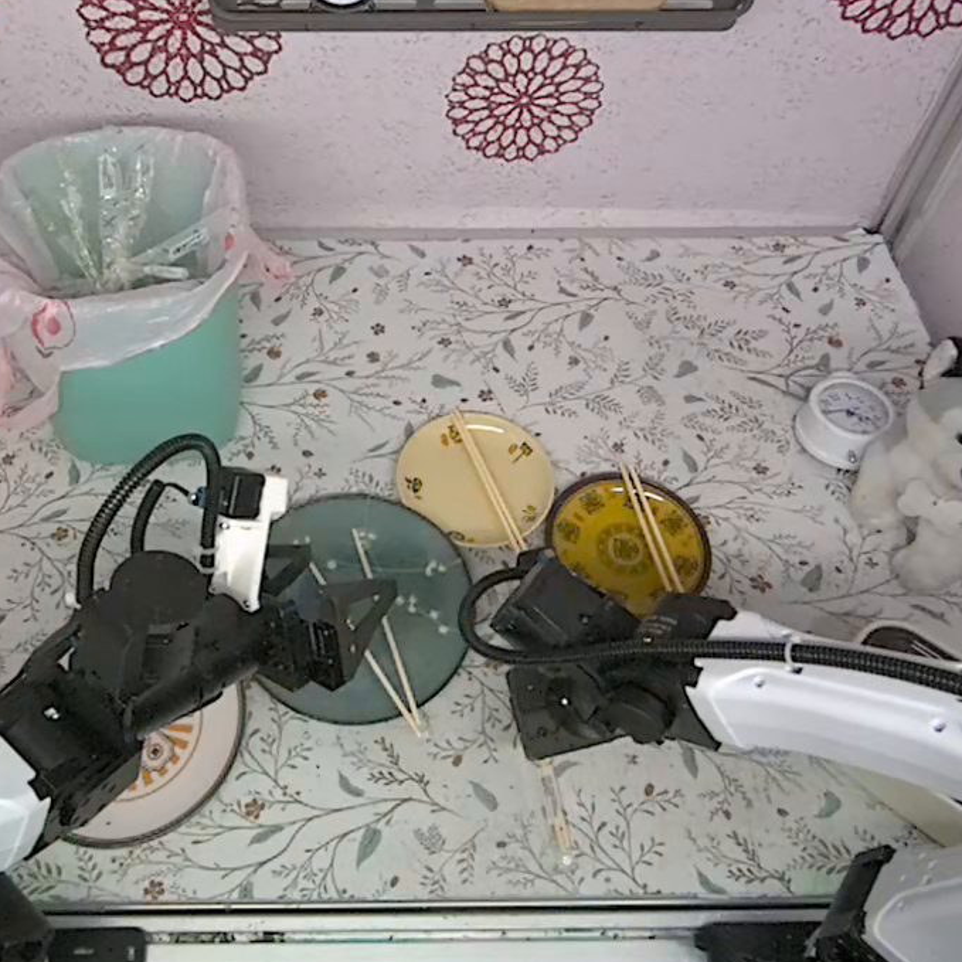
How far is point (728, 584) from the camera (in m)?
0.962
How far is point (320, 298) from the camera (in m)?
1.186
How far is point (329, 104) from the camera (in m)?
1.148
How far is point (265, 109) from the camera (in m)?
1.150
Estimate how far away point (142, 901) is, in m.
0.799
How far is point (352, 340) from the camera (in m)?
1.144
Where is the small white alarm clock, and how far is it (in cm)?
(840, 420), 102.9 cm
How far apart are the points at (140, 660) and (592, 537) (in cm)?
51.2
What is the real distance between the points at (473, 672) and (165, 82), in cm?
67.1
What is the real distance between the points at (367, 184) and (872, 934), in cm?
85.9
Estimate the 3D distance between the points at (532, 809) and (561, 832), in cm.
2.7
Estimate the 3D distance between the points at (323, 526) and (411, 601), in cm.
10.8
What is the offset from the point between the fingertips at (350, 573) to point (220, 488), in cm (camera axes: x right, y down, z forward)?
-8.6, -7.7, -9.2
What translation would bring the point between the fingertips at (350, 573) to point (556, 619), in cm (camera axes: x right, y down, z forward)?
13.2, 0.6, -10.6
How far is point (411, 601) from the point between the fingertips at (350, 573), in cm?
17.5
